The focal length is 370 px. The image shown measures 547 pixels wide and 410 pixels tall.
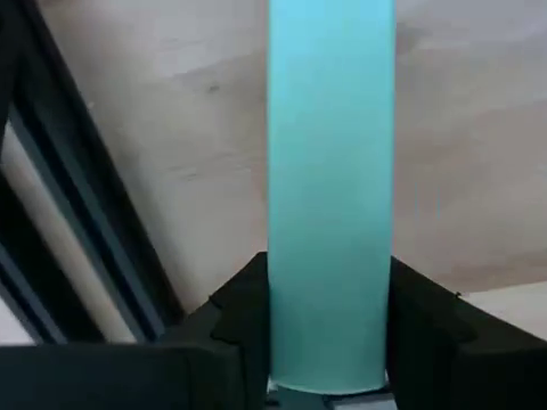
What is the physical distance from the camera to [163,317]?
208mm

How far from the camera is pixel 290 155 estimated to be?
3.32 inches

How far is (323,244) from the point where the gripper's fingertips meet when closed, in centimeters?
2.7

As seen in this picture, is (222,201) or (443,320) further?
(222,201)

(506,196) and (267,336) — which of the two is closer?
(267,336)

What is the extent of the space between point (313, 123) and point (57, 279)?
0.186 meters

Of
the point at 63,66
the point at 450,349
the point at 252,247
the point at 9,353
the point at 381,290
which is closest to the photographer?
the point at 9,353

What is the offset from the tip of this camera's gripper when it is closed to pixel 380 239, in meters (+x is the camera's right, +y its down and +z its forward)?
(0.009, -0.012, -0.026)

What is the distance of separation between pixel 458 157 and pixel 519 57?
1.64 inches

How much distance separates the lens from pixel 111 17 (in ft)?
0.473

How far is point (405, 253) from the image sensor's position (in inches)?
7.10

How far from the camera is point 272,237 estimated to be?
86 mm

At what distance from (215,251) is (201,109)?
2.99 inches

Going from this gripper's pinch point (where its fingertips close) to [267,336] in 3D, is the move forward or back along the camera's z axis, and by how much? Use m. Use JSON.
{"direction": "back", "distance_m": 0.022}

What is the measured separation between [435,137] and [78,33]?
149 mm

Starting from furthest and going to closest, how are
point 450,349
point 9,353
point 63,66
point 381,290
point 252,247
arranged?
point 252,247 > point 63,66 > point 381,290 > point 450,349 > point 9,353

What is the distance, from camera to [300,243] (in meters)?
0.085

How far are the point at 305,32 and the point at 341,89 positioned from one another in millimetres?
15

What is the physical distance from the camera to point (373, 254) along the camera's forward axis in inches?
3.28

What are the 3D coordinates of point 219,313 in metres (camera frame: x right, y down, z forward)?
(-0.010, 0.020, 0.068)

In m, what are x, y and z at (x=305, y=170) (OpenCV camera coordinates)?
(0.007, -0.008, 0.084)

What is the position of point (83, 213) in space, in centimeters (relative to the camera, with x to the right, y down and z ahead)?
(-9.0, 0.4, 17.9)

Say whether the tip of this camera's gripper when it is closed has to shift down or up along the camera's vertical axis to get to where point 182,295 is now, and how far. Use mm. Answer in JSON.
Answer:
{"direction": "down", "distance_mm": 33}

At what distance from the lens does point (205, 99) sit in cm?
15.5

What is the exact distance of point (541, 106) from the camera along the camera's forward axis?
135 millimetres

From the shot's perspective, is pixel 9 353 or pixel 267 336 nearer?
pixel 9 353
